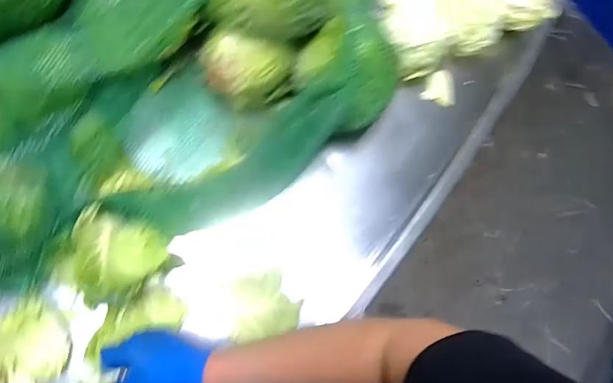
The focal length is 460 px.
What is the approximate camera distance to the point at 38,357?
540 millimetres

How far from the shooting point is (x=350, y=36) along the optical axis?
22.83 inches

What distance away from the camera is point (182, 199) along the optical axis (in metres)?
0.58

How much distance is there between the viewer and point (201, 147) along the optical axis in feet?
2.12

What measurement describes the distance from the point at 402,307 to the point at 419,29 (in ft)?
3.60

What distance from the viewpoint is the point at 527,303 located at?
1.58 m

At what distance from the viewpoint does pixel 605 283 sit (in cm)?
165.9

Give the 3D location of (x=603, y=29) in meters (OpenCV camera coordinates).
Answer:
(1.522, -0.866, 1.836)

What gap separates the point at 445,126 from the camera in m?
0.74

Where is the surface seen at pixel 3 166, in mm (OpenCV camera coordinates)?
(-356, -40, 452)

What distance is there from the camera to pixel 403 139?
718 millimetres

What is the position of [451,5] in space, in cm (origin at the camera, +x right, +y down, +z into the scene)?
(24.4, -31.2, 68.1)

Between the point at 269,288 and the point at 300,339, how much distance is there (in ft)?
0.64

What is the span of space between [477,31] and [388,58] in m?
0.21

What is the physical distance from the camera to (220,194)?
58.4 centimetres
